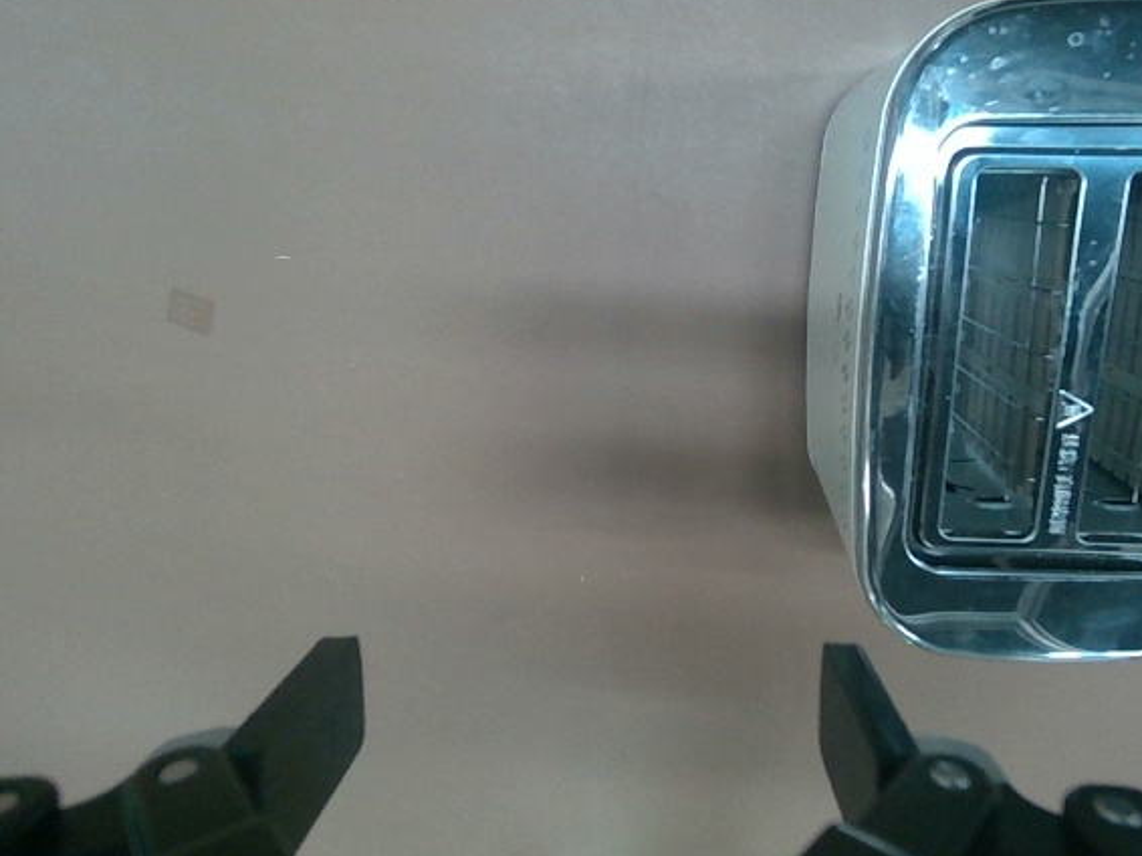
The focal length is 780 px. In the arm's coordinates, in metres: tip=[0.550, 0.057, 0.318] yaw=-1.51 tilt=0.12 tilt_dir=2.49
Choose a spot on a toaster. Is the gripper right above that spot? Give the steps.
Toaster: at (1070, 324)
Going straight down, the gripper lands at: (670, 364)
Error right in the image ≈ 0.153 m
Error up in the image ≈ 0.051 m
Image right, in the arm's axes = (cos(yaw), sin(yaw)) = (cos(-1.51), sin(-1.51)) = (0.061, -0.998)
Image up, in the arm's axes = (-sin(yaw), cos(yaw)) = (0.998, 0.061)
Move = error right · image right + error up · image up = 0.153 · (0.061, -0.998) + 0.051 · (0.998, 0.061) = (0.060, -0.150) m
New position = tip + move = (0.550, 0.057) + (0.060, -0.150) = (0.610, -0.093) m
Distance to move = √(0.060² + (-0.150)²) = 0.162 m
Lined up (within 0.02 m)? 0.162 ≥ 0.02, so no
